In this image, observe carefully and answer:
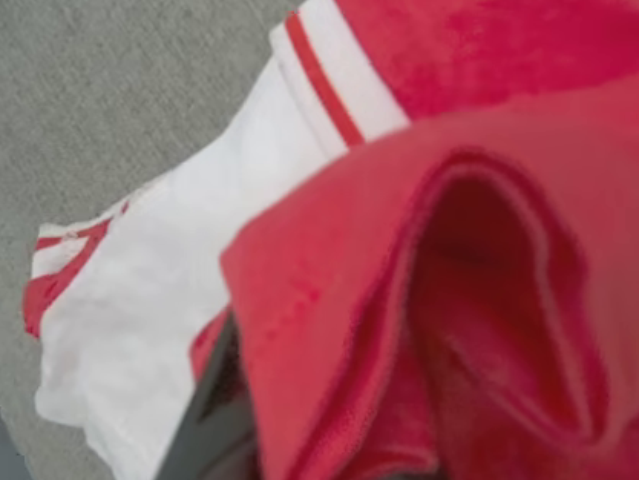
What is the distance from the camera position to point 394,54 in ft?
0.46

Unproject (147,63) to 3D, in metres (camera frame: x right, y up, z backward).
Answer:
(-0.044, 0.045, -0.190)

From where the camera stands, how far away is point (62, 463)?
195 mm

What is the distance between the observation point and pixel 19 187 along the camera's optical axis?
0.20m

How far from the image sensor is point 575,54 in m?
0.14

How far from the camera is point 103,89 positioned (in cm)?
19.4

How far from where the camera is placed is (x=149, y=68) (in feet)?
0.62

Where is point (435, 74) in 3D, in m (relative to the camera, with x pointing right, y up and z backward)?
(0.021, 0.030, -0.139)

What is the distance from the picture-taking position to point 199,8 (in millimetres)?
186

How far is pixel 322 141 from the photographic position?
0.14m

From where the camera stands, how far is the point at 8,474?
45.8 centimetres

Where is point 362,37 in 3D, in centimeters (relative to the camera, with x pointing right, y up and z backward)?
(0.8, 3.8, -14.2)
